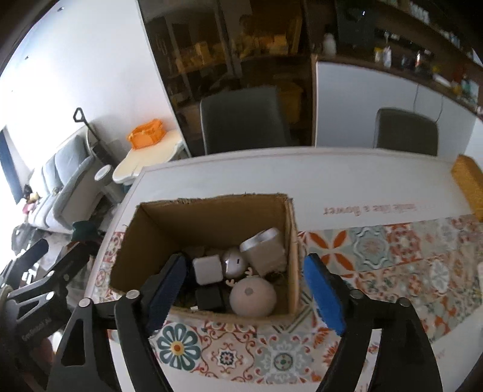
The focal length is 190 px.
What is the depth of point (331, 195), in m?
0.411
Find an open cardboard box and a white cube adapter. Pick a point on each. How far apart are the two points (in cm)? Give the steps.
Open cardboard box: at (208, 217), depth: about 27.5 cm
White cube adapter: at (207, 269), depth: about 28.2 cm
Offset in the image plane: about 8.4 cm
Depth offset = 28.2 - 27.5 = 0.7 cm
Total distance = sqrt(offset in the image plane^2 + depth offset^2) = sqrt(8.4^2 + 0.7^2) = 8.4 cm
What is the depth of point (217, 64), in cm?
82.8
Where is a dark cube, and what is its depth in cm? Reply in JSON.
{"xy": [210, 297], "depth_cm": 27.1}
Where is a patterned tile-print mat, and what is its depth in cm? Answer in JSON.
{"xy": [392, 250], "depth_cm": 28.9}
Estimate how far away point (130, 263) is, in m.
0.232
